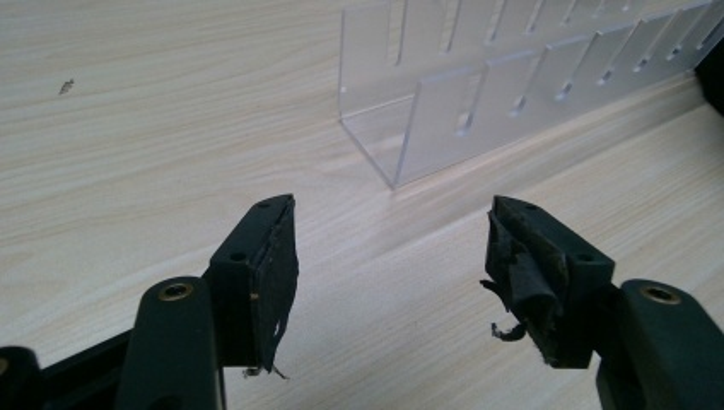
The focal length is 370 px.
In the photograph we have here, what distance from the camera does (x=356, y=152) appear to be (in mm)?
222

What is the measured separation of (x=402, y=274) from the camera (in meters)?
0.175

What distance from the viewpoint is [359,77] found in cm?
21.7

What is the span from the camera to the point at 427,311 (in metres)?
0.165

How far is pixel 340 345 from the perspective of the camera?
0.153 metres

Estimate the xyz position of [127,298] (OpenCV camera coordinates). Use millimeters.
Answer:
(-100, 40, 157)

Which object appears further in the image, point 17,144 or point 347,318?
point 17,144

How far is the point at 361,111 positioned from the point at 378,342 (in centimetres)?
14.6

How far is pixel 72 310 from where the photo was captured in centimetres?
15.2

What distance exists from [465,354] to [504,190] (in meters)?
0.100

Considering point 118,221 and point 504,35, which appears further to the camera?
point 504,35

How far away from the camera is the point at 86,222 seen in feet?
0.581

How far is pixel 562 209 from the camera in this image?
0.684ft

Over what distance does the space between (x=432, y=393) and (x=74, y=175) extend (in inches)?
8.13

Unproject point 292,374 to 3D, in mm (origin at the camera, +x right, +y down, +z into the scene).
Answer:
(-27, 66, 144)

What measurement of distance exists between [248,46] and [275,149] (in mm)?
115
